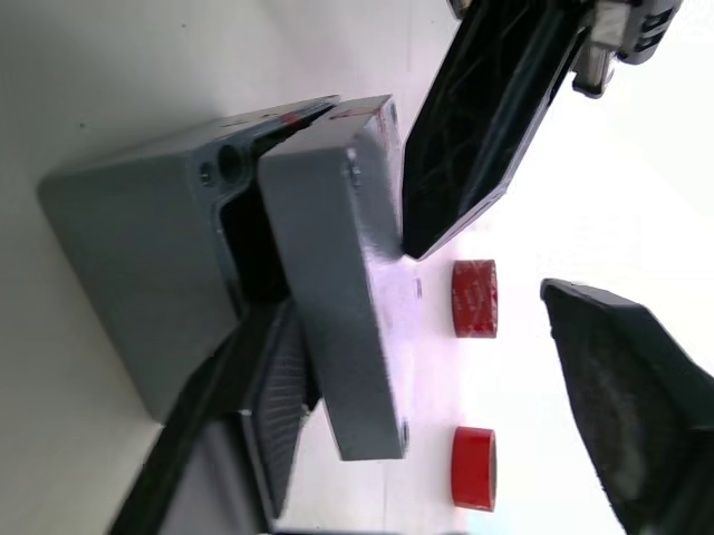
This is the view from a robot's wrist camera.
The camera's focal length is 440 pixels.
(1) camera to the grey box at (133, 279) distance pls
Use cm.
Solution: 8.6 centimetres
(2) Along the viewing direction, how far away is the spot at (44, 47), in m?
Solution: 0.085 metres
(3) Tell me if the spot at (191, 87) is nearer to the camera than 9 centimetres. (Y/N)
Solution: N
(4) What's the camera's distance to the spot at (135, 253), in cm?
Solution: 8.3 centimetres
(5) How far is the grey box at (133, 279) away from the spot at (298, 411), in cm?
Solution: 4.2 centimetres
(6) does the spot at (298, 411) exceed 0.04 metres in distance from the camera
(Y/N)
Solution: Y
